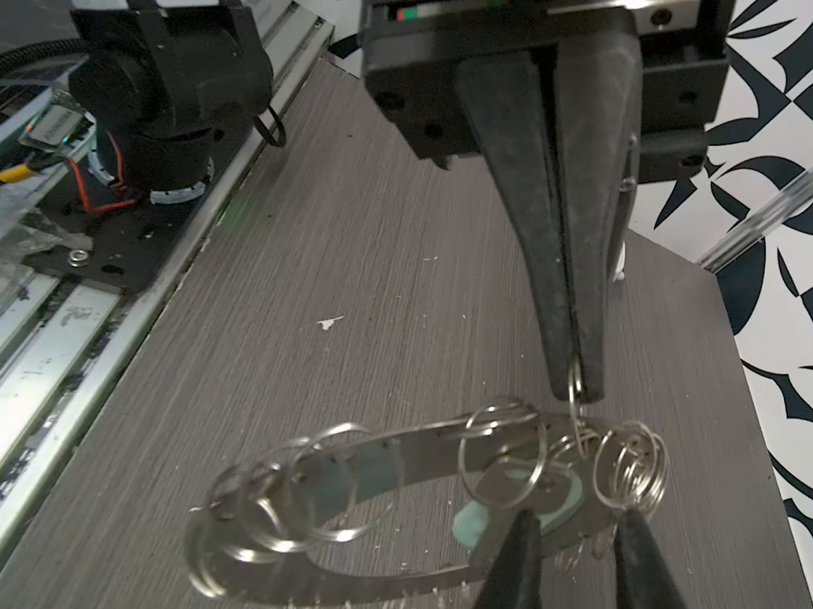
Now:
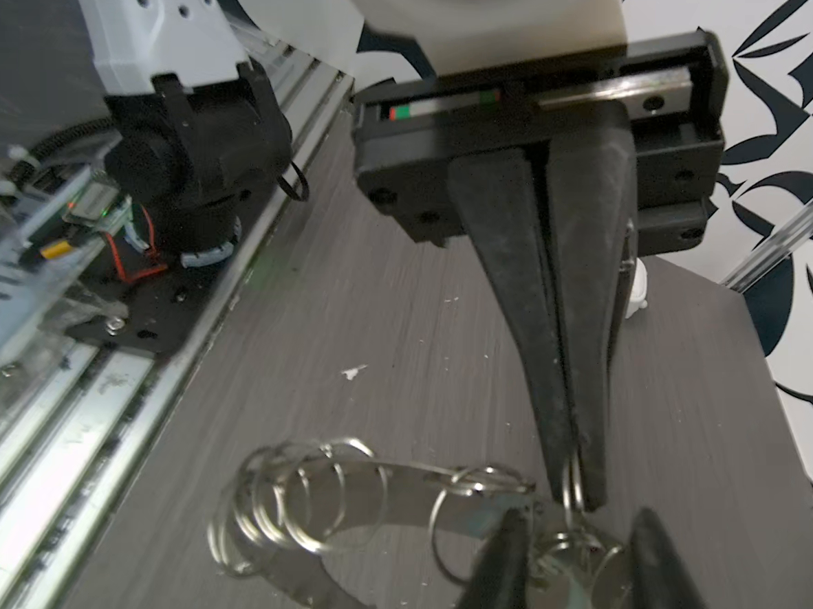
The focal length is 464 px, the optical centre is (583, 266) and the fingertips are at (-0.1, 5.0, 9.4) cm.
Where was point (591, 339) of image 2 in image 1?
[593, 240]
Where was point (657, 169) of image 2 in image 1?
[661, 89]
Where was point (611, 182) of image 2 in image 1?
[617, 87]
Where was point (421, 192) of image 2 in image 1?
[427, 100]
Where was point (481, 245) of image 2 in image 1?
[488, 146]
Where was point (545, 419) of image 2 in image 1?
[546, 314]
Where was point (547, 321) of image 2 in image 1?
[551, 222]
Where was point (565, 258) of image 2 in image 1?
[570, 160]
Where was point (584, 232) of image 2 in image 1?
[589, 136]
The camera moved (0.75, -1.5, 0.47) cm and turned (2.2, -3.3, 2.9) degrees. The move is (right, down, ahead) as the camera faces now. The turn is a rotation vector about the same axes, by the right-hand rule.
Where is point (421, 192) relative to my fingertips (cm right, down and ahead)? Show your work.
In image 1: (427, 100)
Lens distortion: small, but non-square pixels can throw off triangulation
Depth ≈ 13.3 cm
Right of the camera = (x - centre x) * depth / focal length = (421 - 583) * 13.3 / 464 = -4.6 cm
Down from the camera = (y - centre y) * depth / focal length = (192 - 266) * 13.3 / 464 = -2.1 cm
From the fingertips = (right, down, depth) - fingertips = (-4.6, -2.1, 13.3) - (-0.1, 5.0, 9.4) = (-4.5, -7.1, 3.9) cm
Between the fingers? no
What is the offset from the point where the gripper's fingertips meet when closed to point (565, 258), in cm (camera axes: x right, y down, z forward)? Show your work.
In image 1: (570, 160)
Lens distortion: small, but non-square pixels can throw off triangulation
Depth ≈ 11.3 cm
Right of the camera = (x - centre x) * depth / focal length = (565 - 583) * 11.3 / 464 = -0.4 cm
Down from the camera = (y - centre y) * depth / focal length = (258 - 266) * 11.3 / 464 = -0.2 cm
From the fingertips = (right, down, depth) - fingertips = (-0.4, -0.2, 11.3) - (-0.1, 5.0, 9.4) = (-0.3, -5.2, 1.9) cm
Between the fingers? no
